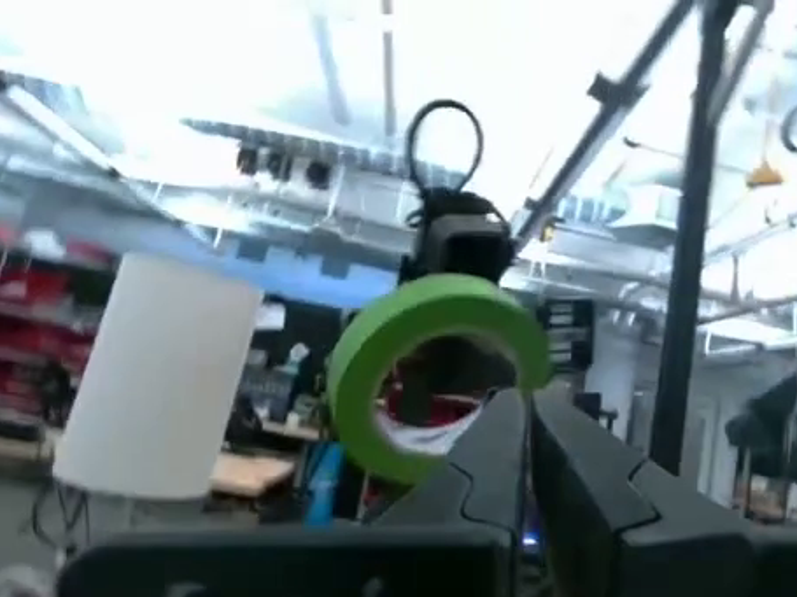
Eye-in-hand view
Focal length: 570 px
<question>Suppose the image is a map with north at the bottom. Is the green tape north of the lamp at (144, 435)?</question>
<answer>No.</answer>
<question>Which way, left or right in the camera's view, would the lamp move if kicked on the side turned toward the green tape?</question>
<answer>Left.</answer>
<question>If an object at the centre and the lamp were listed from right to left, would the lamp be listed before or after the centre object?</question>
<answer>After.</answer>
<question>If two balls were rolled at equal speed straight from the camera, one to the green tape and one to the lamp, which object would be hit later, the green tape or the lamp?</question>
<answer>The lamp.</answer>
